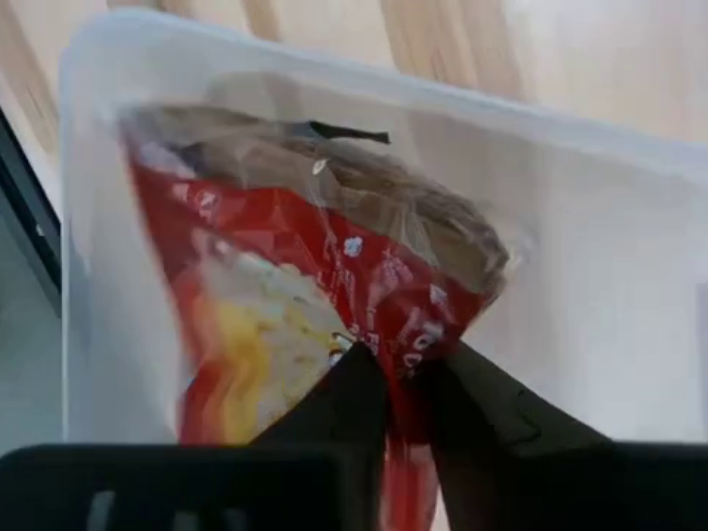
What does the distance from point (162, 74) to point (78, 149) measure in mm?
40

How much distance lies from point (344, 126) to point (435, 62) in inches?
1.36

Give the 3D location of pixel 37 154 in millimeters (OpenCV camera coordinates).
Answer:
(-109, -38, 163)

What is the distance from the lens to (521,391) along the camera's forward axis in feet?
0.24

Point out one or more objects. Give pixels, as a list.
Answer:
- clear plastic basket (648, 280)

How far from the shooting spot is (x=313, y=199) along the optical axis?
10.2 centimetres

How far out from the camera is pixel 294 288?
0.356ft

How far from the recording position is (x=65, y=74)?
15.7 centimetres

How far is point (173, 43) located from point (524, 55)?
0.11 m

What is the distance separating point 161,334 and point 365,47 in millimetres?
129

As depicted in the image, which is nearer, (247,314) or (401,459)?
(401,459)

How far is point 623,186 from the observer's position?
0.512 ft

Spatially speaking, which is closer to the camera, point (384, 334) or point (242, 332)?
point (384, 334)

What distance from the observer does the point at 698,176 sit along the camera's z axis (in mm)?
152

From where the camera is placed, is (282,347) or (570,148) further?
(570,148)

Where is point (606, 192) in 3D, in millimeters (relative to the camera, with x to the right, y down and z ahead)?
(84, -24, 157)

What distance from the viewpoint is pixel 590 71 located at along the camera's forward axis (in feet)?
0.46

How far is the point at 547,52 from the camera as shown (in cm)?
14.1
